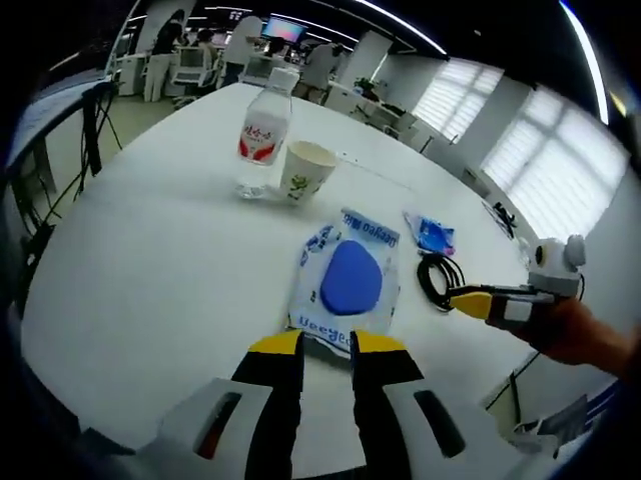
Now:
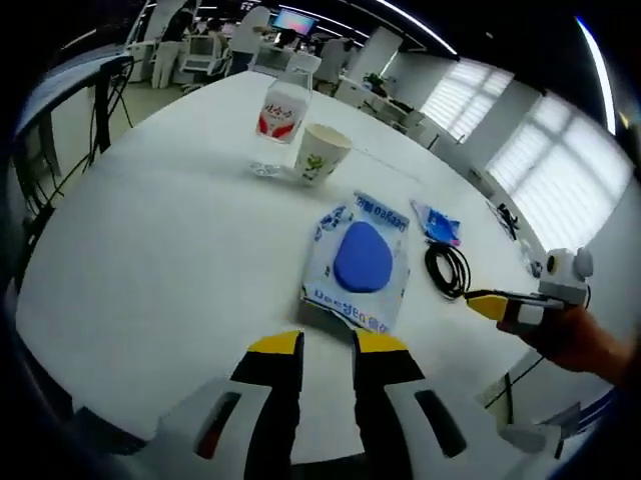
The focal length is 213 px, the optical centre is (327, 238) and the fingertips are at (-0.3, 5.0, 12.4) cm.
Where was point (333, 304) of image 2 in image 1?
[317, 331]
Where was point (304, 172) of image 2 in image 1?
[290, 192]
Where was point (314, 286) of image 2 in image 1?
[299, 313]
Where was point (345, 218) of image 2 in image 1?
[332, 238]
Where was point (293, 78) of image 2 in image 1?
[273, 96]
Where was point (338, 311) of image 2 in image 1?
[323, 338]
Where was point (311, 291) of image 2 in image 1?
[296, 319]
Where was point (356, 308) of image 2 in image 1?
[342, 333]
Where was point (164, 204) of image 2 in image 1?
[152, 232]
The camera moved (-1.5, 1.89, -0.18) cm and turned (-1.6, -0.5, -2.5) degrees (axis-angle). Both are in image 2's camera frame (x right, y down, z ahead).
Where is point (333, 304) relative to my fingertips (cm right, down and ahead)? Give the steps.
Same point in image 1: (317, 331)
Lens distortion: too large to triangulate
Estimated depth ≈ 18.2 cm
Right of the camera ≈ 0.5 cm
Down from the camera ≈ 5.9 cm
Offset = (right, down, depth) − fingertips = (0.5, 5.9, 18.2) − (-0.3, 5.0, 12.4) = (0.8, 0.9, 5.8) cm
If I closed now, would that point be between the fingertips? no
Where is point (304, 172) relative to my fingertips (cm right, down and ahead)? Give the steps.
Same point in image 1: (290, 192)
Lens distortion: too large to triangulate
Estimated depth ≈ 29.2 cm
Right of the camera ≈ -3.2 cm
Down from the camera ≈ -9.4 cm
Offset = (right, down, depth) − fingertips = (-3.2, -9.4, 29.2) − (-0.3, 5.0, 12.4) = (-2.9, -14.4, 16.8) cm
If I closed now, would that point be between the fingertips? no
